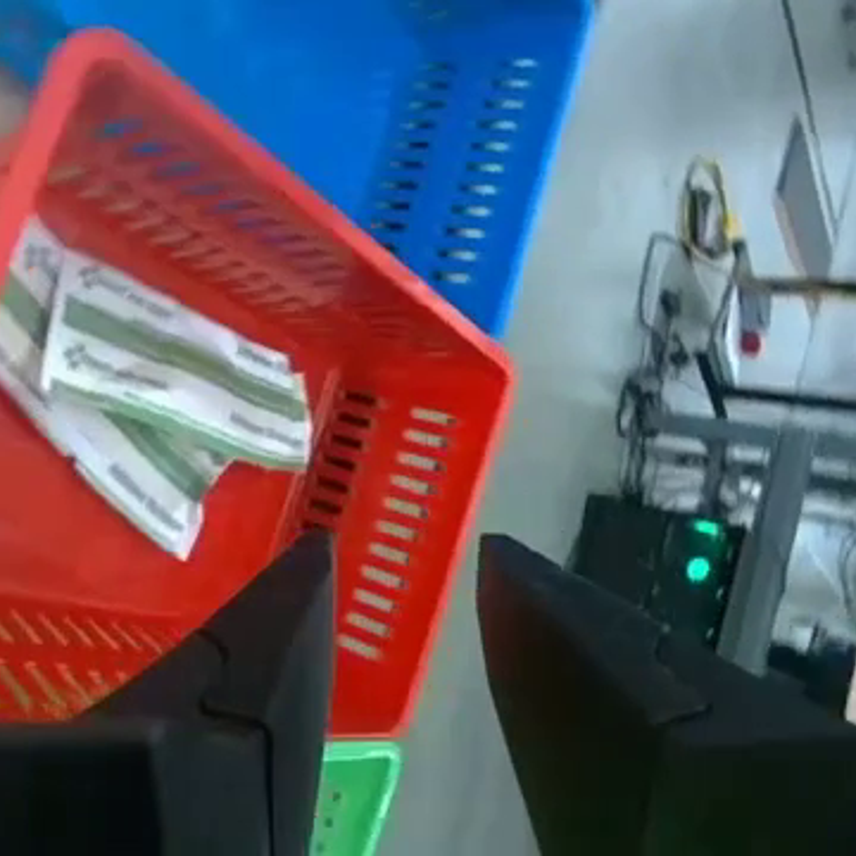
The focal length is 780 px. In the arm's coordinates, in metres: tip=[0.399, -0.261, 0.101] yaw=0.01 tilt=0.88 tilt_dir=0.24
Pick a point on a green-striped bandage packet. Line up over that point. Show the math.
Green-striped bandage packet: at (146, 360)
Where the gripper would land: (28, 456)
Gap right in the image ≈ 0.027 m
Gap up in the image ≈ 0.021 m
Image right, in the arm's axes = (cos(yaw), sin(yaw)) = (cos(0.01), sin(0.01)) = (1.000, 0.010)
Image up, in the arm's axes = (-sin(yaw), cos(yaw)) = (-0.010, 1.000)
Move = gap right × image right + gap up × image up = 0.027 × (1.000, 0.010) + 0.021 × (-0.010, 1.000) = (0.027, 0.021) m
New position = tip + move = (0.399, -0.261) + (0.027, 0.021) = (0.426, -0.240) m
Distance to move = √(0.027² + 0.021²) = 0.034 m
Lined up before moving (within 0.02 m)? 0.034 ≥ 0.02, so no
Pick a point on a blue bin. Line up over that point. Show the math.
Blue bin: at (398, 93)
Where the gripper would land: (28, 456)
Gap right in the image ≈ 0.125 m
Gap up in the image ≈ 0.099 m
Image right, in the arm's axes = (cos(yaw), sin(yaw)) = (cos(0.01), sin(0.01)) = (1.000, 0.010)
Image up, in the arm's axes = (-sin(yaw), cos(yaw)) = (-0.010, 1.000)
Move = gap right × image right + gap up × image up = 0.125 × (1.000, 0.010) + 0.099 × (-0.010, 1.000) = (0.124, 0.100) m
New position = tip + move = (0.399, -0.261) + (0.124, 0.100) = (0.523, -0.161) m
Distance to move = √(0.124² + 0.100²) = 0.159 m
Lined up before moving (within 0.02 m)? 0.159 ≥ 0.02, so no
